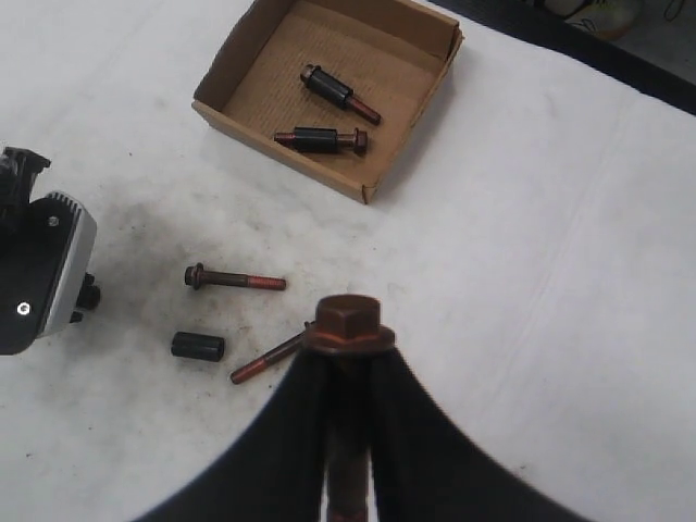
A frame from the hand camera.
Q: Distance from camera: which is greater, the spot at pixel <295, 494> or the worktop at <543, 273>?
(a) the spot at pixel <295, 494>
(b) the worktop at <543, 273>
A: b
Q: Distance from camera: which is greater, the rusty bolt at <349, 322> or the cardboard box at <273, 148>?
(a) the cardboard box
(b) the rusty bolt
A: a
Q: Depth estimate for the spot at pixel <507, 327>, please.
(a) 388 mm
(b) 572 mm
(c) 842 mm
A: a
